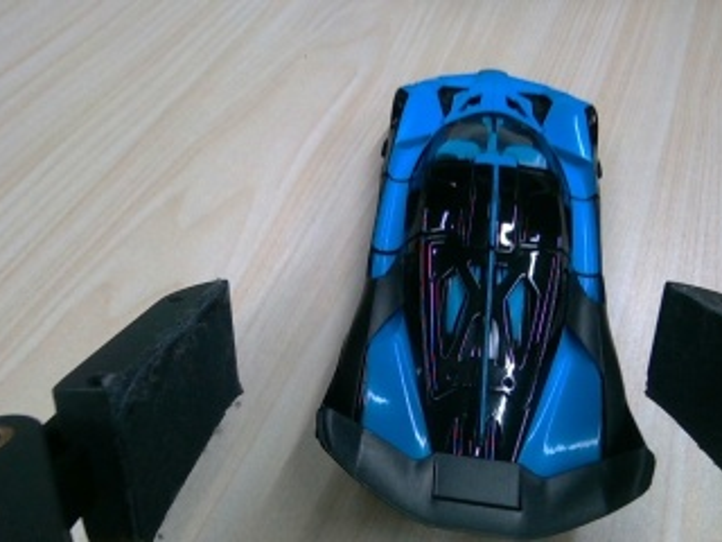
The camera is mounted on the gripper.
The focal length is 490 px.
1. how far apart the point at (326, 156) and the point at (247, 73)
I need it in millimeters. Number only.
60
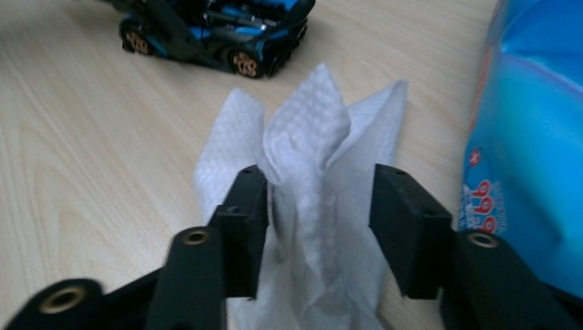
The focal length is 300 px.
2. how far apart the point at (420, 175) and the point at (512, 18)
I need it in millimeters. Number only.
77
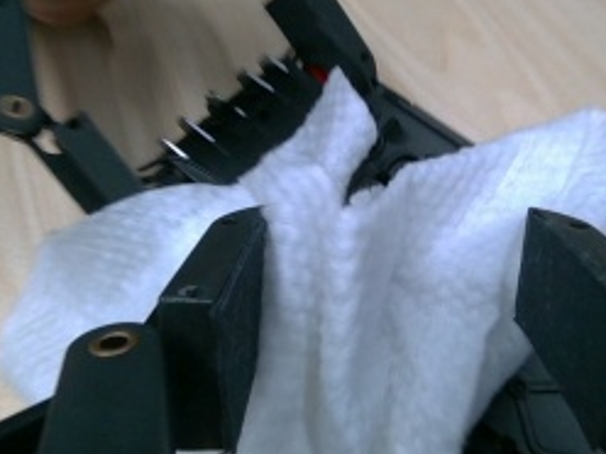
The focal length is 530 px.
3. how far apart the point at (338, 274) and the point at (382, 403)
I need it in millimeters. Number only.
25
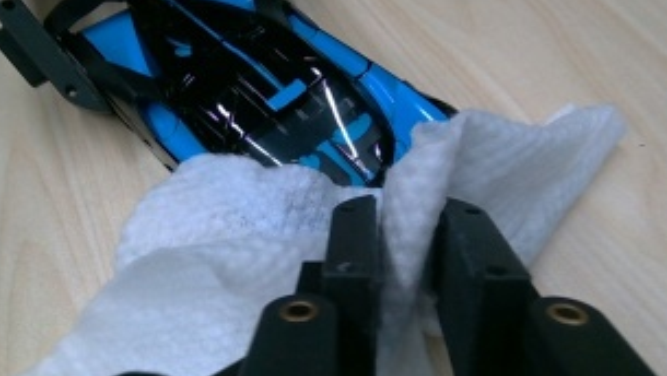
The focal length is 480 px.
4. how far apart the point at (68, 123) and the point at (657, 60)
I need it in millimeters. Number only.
211
